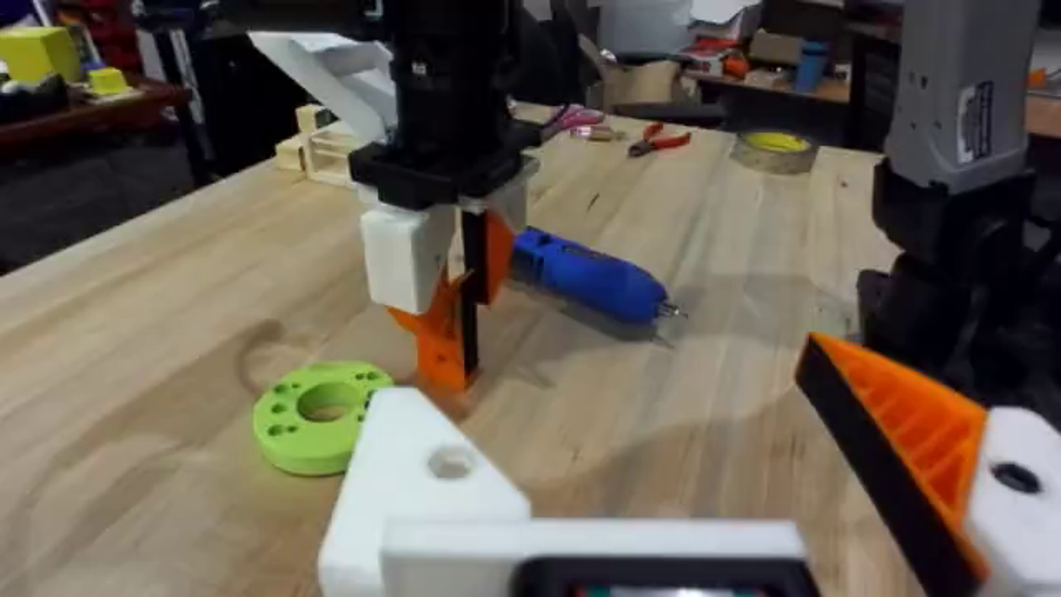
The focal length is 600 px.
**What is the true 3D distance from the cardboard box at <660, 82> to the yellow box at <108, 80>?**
About 1323mm apart.

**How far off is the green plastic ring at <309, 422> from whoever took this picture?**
360mm or so.

